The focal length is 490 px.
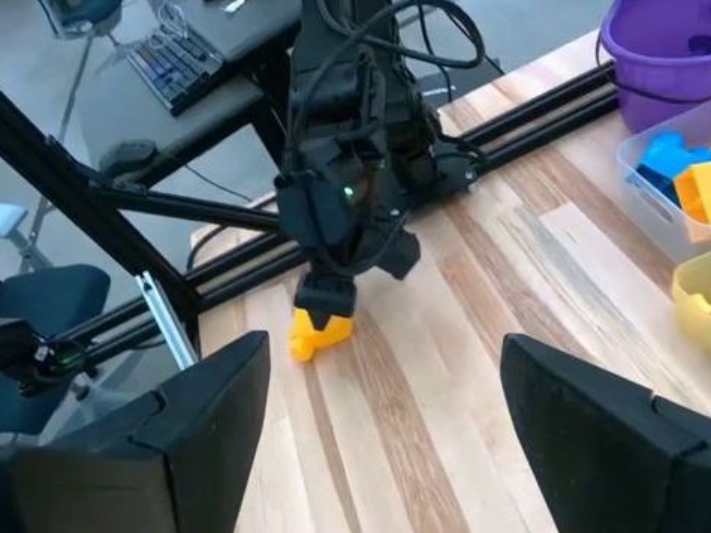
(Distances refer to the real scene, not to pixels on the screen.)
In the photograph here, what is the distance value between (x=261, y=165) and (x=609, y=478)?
2219 millimetres

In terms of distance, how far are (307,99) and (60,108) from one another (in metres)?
3.535

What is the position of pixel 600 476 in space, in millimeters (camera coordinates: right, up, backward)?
(36, -31, -73)

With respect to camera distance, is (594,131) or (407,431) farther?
(594,131)

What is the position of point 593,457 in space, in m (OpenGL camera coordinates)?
(0.036, -0.029, -0.074)

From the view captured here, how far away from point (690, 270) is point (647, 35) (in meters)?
0.321

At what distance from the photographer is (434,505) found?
0.429 metres

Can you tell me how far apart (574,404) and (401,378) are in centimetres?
44.7

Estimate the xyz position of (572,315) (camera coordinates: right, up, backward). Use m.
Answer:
(0.218, -0.049, -0.495)

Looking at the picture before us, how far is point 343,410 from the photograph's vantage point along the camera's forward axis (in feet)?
1.688

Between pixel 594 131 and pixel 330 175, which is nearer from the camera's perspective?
pixel 330 175

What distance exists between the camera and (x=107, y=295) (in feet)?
4.623

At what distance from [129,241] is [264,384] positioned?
1.754 feet

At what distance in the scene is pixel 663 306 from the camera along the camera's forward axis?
0.468 meters

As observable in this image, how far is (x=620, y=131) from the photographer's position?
0.623m

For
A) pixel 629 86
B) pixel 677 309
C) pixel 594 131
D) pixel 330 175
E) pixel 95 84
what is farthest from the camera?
pixel 95 84

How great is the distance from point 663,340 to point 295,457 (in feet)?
1.217

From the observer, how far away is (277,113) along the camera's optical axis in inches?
38.74

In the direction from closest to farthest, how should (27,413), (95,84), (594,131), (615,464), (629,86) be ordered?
(615,464) < (629,86) < (594,131) < (27,413) < (95,84)

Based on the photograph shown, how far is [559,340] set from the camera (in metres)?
0.483

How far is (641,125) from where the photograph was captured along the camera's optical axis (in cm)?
56.9

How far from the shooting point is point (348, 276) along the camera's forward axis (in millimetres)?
447
